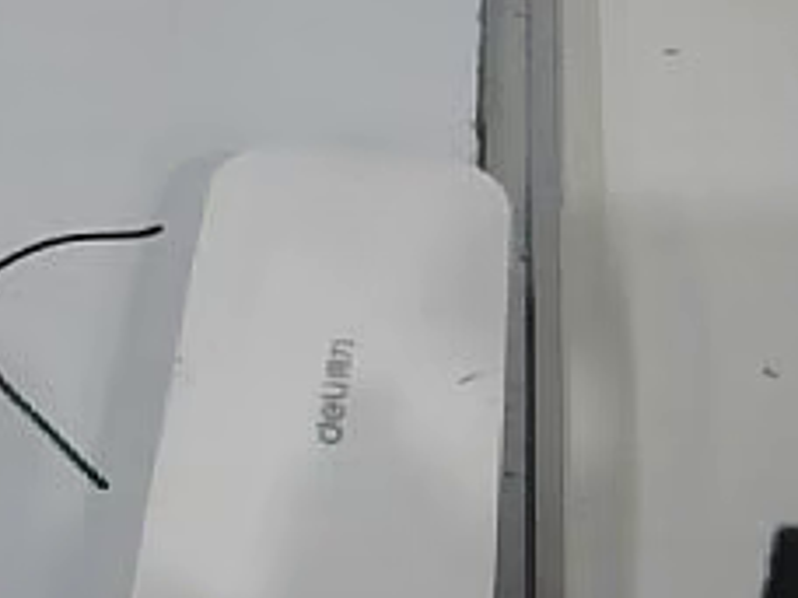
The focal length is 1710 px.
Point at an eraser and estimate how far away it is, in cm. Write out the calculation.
Location: (320, 512)
Edge pixels: (156, 457), (497, 489)
Size in the image = sqrt((497 - 156)^2 + (489 - 457)^2) = 342 px
True size: about 6.0 cm
Depth = focal length * true size / size in the image = 1710 * 6.0 / 342 = 30.0 cm
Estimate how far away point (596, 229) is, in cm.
38.0
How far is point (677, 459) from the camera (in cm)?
34.8
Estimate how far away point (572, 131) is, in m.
0.395
